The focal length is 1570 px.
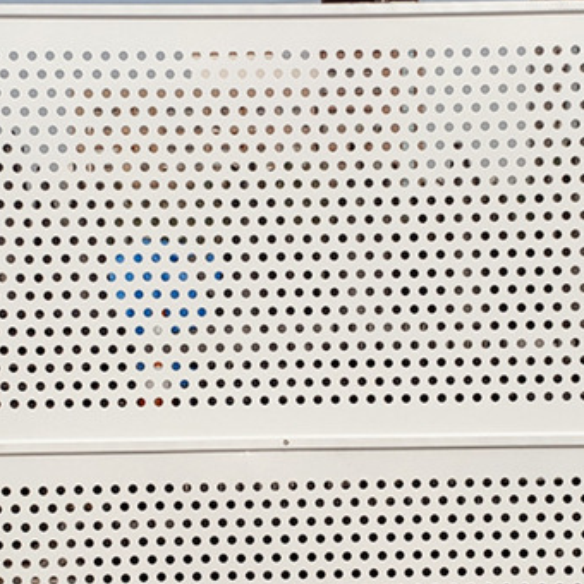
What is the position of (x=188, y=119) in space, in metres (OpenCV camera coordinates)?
(-0.30, -0.50, 4.67)

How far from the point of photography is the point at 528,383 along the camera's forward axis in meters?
4.65

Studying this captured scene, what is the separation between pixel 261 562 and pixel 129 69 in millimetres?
1511

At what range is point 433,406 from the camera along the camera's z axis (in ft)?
15.2

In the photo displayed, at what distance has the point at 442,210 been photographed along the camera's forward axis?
15.2 ft

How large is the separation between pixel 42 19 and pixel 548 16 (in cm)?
148

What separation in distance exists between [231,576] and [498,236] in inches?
51.1

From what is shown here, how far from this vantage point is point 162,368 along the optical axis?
4675mm

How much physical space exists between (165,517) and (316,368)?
25.0 inches

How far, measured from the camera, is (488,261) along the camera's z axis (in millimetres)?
4649

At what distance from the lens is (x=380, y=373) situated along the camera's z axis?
4.67m

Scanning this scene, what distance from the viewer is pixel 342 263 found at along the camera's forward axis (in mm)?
4657

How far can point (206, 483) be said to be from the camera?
4.65 m

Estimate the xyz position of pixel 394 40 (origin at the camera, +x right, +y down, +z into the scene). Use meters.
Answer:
(0.30, -0.74, 4.67)

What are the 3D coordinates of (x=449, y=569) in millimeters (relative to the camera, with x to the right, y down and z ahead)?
(471, 831, 4640)

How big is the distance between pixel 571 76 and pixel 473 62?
293 mm

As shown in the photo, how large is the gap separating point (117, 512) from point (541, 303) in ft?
4.64

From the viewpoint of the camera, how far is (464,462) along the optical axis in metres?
4.64
